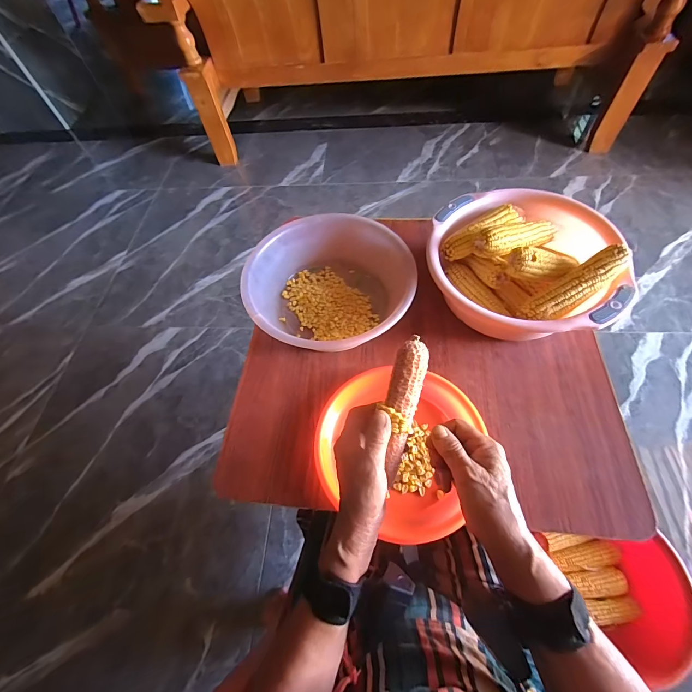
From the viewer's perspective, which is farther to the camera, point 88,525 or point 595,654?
point 88,525

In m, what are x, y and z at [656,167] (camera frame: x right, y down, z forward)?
(1.468, -0.845, 1.584)

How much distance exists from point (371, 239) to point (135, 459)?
2.801ft

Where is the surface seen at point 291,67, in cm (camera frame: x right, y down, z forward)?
(-22.9, -116.3, 139.9)

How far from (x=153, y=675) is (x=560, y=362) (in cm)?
102.7

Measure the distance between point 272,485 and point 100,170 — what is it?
6.406 feet

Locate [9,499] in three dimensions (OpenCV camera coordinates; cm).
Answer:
(-86.4, 39.5, 86.0)

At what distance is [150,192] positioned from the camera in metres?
1.468

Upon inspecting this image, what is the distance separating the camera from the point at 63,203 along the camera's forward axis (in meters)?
1.568

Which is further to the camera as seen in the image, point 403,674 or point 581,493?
point 581,493

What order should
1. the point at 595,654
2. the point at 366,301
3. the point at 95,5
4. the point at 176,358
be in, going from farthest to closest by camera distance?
1. the point at 95,5
2. the point at 176,358
3. the point at 366,301
4. the point at 595,654

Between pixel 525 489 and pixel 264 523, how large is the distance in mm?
651

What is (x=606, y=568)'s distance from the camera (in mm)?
757

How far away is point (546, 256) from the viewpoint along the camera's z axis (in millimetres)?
499

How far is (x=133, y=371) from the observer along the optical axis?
1054mm

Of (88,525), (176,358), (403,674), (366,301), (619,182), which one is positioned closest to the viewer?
(403,674)

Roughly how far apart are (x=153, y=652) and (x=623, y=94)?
8.009ft

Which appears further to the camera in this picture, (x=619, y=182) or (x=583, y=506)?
(x=619, y=182)

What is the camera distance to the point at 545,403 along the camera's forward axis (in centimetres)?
50.8

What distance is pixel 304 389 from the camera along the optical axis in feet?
1.773

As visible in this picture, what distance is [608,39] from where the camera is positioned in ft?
4.311

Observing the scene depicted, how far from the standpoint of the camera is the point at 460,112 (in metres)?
1.737

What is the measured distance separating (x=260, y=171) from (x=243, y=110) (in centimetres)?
47.5
